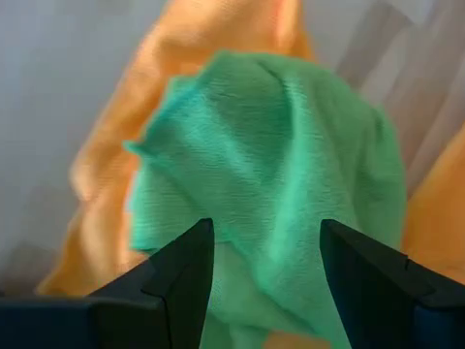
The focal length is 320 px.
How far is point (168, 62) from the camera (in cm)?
18.2
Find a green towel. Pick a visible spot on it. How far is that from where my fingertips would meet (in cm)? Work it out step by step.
Where the fingertips would meet: at (269, 232), depth: about 11.0 cm
Green towel: at (268, 149), depth: about 15.3 cm
Ahead = object depth - fingertip depth = 15.3 - 11.0 = 4.3 cm
Right of the fingertips: about 0.4 cm
Down from the fingertips: about -3.3 cm
Straight-line distance = sqrt(ahead^2 + right^2 + down^2) = sqrt(4.3^2 + 0.4^2 + (-3.3)^2) = 5.4 cm
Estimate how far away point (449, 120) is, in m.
0.238
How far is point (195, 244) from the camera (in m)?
0.083
